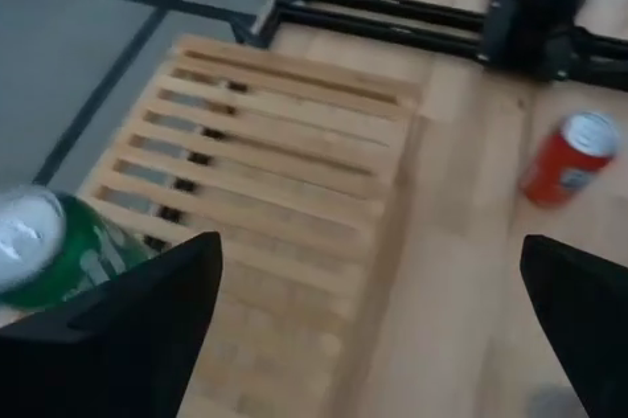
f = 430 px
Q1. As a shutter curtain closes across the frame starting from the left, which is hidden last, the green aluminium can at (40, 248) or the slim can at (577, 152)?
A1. The slim can

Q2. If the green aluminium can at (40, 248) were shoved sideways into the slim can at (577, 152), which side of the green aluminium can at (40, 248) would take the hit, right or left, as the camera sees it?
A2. Right

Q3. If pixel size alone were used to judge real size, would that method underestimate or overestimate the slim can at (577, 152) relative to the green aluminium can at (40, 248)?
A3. Underestimate

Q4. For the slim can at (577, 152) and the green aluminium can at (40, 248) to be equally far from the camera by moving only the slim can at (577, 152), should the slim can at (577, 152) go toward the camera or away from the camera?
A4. Toward the camera

